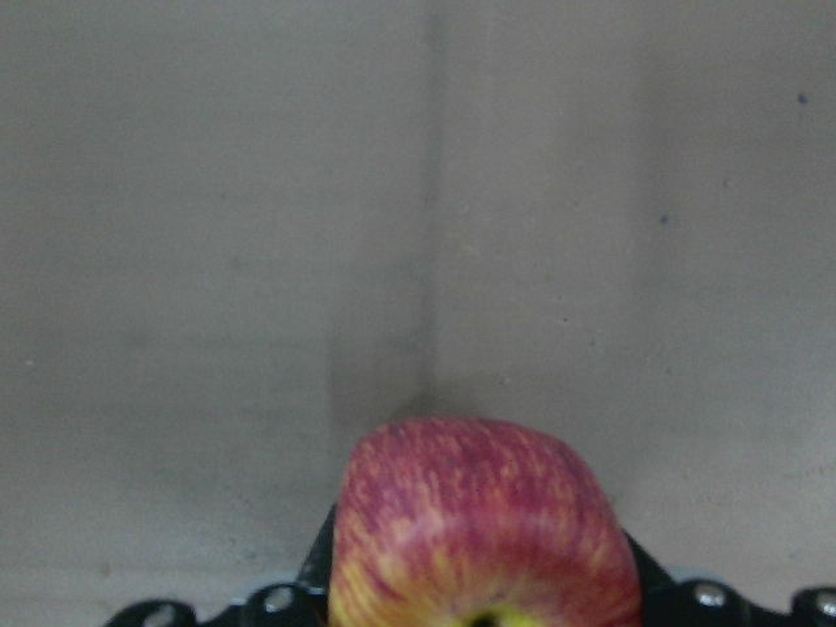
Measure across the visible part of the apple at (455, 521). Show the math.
True size ≈ 5.5 cm
Endpoints: (336, 521), (617, 521)
Size in pixels = 617 - 336 = 281 px
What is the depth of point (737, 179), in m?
0.16
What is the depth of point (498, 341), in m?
0.16
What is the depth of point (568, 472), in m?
0.12
